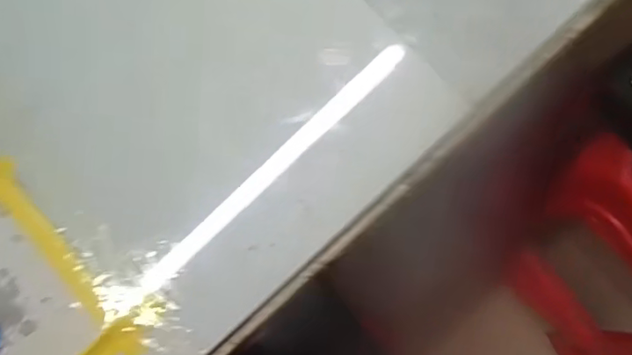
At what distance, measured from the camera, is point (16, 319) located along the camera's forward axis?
13.54 inches

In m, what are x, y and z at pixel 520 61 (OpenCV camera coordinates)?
(0.118, -0.066, 0.349)

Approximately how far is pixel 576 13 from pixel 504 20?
3.9 cm

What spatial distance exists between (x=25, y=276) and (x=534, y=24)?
33.5cm

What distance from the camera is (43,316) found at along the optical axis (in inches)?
13.53

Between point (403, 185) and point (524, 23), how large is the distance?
0.118 m

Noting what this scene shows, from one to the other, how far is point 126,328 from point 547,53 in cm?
29.2

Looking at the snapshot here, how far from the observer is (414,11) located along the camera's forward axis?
1.206ft

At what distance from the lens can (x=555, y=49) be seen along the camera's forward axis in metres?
0.351

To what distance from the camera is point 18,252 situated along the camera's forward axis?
1.145 feet

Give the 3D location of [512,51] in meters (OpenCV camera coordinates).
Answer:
(0.114, -0.073, 0.350)

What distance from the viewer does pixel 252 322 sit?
1.128 feet

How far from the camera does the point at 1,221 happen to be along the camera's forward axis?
0.348 meters

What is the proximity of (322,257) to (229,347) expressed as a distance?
0.247 ft

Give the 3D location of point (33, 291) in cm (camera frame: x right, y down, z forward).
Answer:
(-16.8, 6.8, 34.5)

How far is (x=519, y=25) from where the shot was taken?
35.3 cm

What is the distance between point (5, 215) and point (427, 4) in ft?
0.934

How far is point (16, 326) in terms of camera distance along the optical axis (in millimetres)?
344
